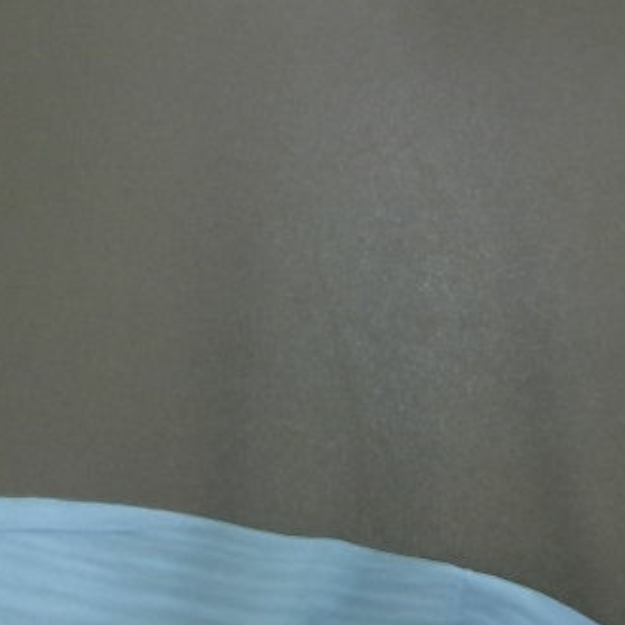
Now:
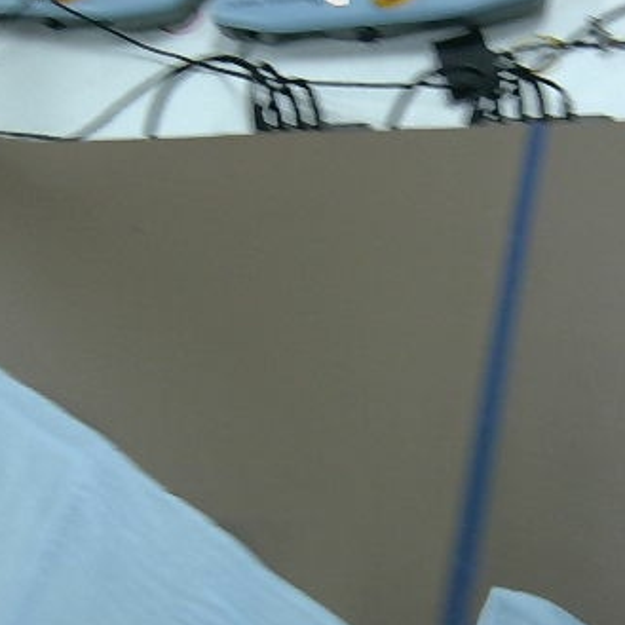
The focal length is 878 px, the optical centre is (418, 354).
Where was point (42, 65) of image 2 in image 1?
out of view
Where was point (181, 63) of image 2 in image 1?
out of view
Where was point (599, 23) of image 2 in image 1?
out of view
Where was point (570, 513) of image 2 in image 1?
out of view
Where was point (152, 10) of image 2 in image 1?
out of view
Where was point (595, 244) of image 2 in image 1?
out of view
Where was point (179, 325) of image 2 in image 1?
out of view
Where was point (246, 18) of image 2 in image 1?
out of view
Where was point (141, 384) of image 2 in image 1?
out of view
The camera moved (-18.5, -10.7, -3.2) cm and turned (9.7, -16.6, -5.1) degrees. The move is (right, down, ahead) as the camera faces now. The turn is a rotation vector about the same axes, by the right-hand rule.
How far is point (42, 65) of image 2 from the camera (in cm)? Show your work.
Same point in image 1: out of view, so can't triangulate
Estimated depth ≈ 83.2 cm
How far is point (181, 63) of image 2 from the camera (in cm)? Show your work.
Same point in image 1: out of view, so can't triangulate
Estimated depth ≈ 78.1 cm
